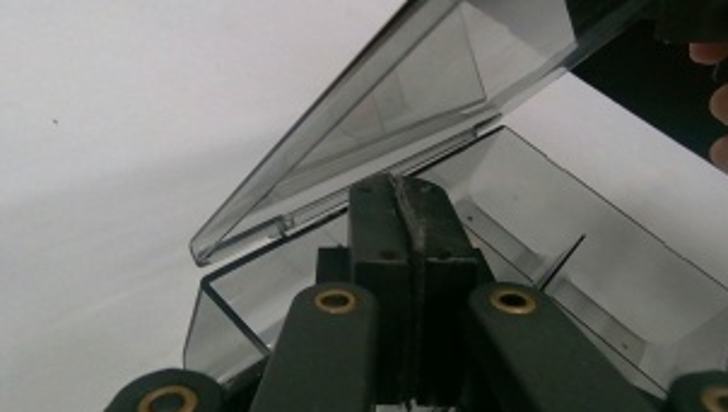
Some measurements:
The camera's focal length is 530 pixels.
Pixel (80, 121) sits 21 centimetres from the camera.
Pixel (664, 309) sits 24 centimetres from the camera.
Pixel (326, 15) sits 39 centimetres from the camera.
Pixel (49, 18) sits 25 centimetres from the camera.
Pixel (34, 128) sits 20 centimetres from the camera.
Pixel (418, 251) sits 9 centimetres from the camera.
